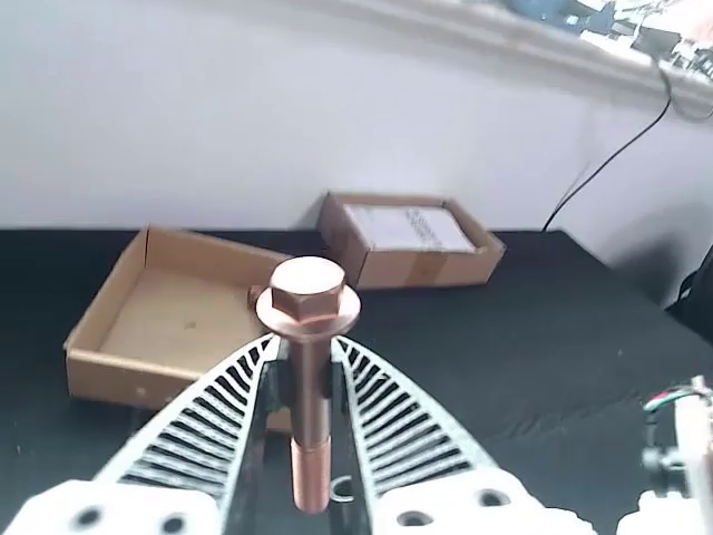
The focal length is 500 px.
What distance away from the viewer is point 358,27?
595mm

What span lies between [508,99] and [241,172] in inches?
15.83

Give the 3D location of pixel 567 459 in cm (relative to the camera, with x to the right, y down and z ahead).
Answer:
(18.0, 16.7, 43.0)

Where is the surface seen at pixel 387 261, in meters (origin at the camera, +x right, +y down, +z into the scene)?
(0.039, -0.002, 0.622)

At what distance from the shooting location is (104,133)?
1.802 ft

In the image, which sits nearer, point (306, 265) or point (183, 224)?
point (306, 265)

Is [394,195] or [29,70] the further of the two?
[394,195]

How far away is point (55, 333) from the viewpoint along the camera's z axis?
448mm

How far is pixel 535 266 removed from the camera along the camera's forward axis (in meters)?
0.805

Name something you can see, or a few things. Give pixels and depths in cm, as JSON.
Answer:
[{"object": "bolt", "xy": [304, 322], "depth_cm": 11.3}]

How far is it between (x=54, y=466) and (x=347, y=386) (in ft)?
1.035

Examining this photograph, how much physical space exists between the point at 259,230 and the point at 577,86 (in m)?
0.532

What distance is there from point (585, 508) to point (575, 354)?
23.4cm

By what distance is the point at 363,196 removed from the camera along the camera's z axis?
0.720 meters

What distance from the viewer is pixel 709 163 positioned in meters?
1.008

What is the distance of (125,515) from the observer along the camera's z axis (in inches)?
2.81

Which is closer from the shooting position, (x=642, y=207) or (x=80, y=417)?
(x=80, y=417)

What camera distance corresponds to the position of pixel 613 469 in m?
0.430
